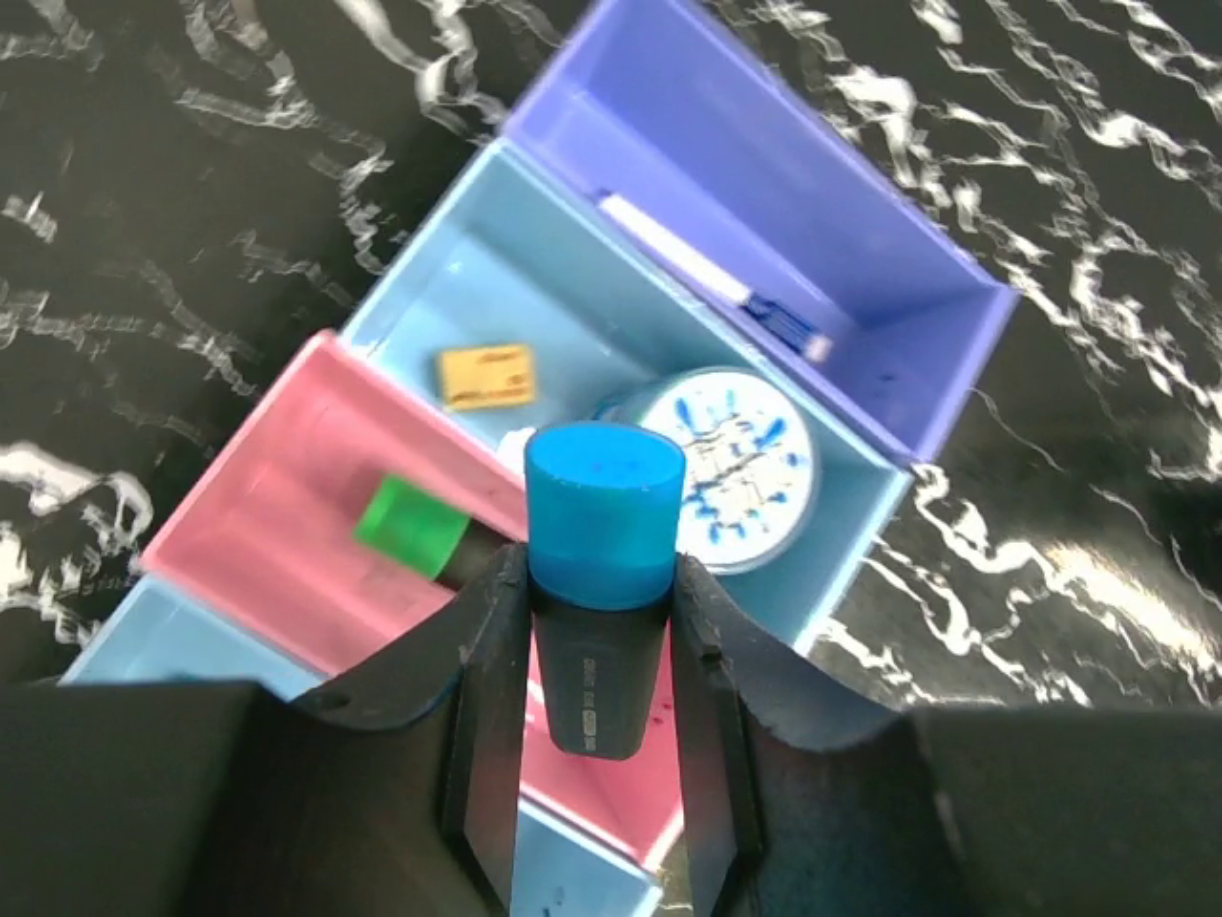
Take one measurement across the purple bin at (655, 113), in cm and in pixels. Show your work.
Physical span ~ 16.8 cm
Edge pixels: (567, 42), (972, 382)
Apparent span = sqrt((972 - 567)**2 + (382 - 42)**2) = 529 px
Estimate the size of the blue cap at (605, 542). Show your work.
Physical span ~ 3.1 cm
Edge pixels: (605, 423), (605, 610)
Apparent span = 610 - 423 = 187 px
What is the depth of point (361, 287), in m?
0.267
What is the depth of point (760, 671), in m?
0.085
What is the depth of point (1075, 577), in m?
0.363
